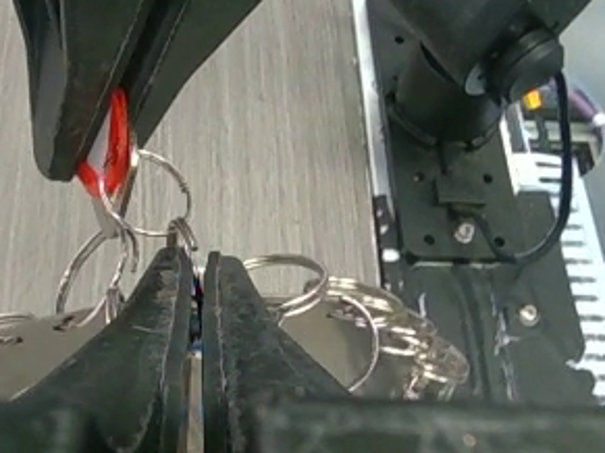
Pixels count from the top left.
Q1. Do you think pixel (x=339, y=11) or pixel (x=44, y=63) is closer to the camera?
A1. Pixel (x=44, y=63)

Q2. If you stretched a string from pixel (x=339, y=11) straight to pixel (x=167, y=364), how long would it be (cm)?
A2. 48.1 centimeters

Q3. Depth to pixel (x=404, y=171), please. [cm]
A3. 48.2 centimeters

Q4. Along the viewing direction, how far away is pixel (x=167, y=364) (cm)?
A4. 9.0 centimeters

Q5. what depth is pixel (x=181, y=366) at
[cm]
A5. 9.2 centimeters

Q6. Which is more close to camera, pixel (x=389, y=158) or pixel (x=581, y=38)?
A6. Pixel (x=389, y=158)

